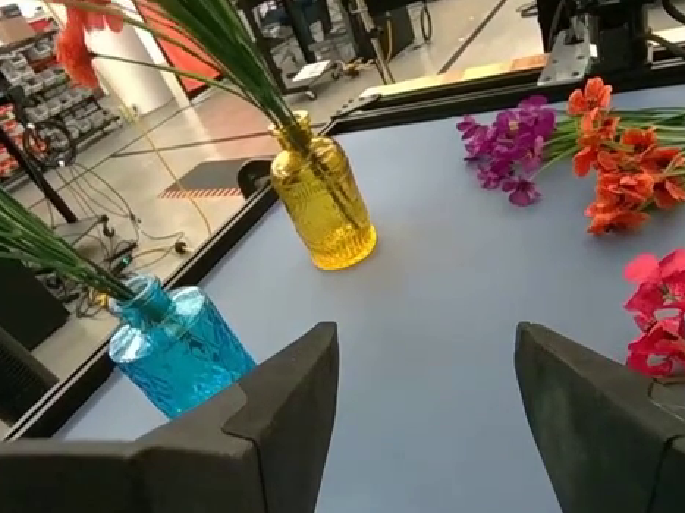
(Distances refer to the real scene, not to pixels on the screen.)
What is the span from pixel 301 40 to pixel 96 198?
2221mm

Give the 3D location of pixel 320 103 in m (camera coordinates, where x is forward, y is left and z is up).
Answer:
(3.601, 0.154, 1.151)

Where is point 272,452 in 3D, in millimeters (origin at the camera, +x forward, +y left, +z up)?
(64, 9, -26)

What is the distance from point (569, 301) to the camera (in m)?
0.285

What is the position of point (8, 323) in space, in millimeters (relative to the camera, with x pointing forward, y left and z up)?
(2331, 1540, -310)

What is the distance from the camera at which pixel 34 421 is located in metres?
0.376

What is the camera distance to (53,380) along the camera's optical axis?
123.2cm

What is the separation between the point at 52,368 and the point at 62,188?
2.324 m

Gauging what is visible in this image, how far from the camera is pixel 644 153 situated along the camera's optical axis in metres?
0.324

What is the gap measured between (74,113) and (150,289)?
5819 mm

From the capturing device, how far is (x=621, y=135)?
1.111ft

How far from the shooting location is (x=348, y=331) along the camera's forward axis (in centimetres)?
34.5

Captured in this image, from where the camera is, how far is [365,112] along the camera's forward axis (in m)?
0.681

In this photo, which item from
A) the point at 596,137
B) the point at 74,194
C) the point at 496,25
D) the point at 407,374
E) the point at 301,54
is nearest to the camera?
the point at 407,374

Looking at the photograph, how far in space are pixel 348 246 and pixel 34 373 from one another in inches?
42.87

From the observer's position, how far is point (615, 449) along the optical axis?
65mm

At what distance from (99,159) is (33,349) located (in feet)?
9.795

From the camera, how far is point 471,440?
0.787 ft

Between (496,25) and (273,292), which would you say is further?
(496,25)

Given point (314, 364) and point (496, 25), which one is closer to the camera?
point (314, 364)

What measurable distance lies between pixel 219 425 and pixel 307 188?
324 millimetres

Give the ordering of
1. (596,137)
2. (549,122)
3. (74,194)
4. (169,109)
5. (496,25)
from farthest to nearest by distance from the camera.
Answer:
1. (169,109)
2. (74,194)
3. (496,25)
4. (549,122)
5. (596,137)

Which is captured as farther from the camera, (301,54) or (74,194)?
(301,54)
